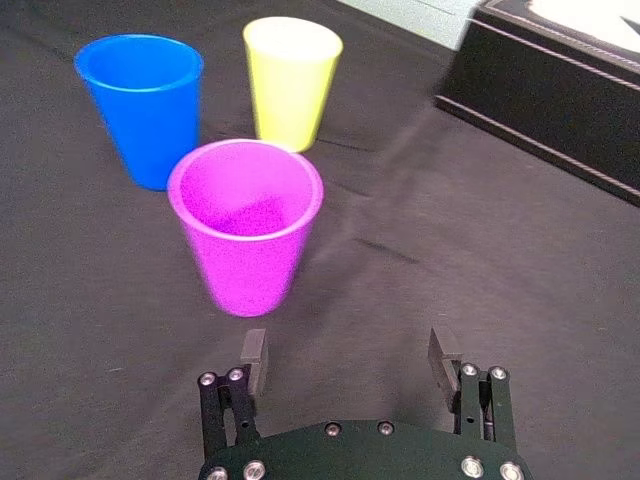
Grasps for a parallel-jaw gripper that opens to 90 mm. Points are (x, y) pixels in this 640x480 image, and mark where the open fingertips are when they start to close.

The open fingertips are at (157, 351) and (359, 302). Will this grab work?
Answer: No

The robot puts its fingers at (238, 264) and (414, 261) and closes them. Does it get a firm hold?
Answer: No

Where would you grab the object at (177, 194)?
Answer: [[154, 227], [333, 230]]

